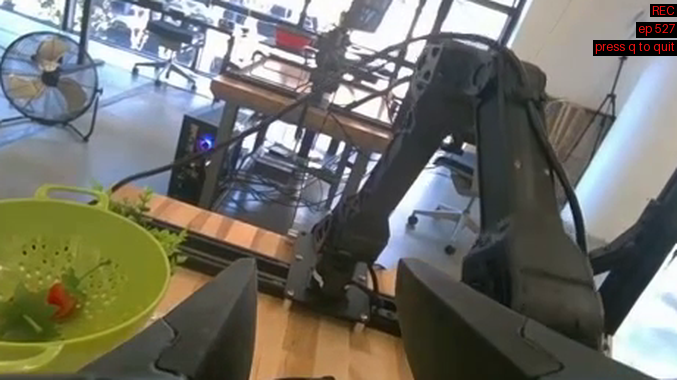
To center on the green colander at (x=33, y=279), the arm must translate left.
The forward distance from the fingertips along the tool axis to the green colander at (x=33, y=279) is 200 mm.
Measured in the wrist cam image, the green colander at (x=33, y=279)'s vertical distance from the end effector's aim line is 116 mm down.
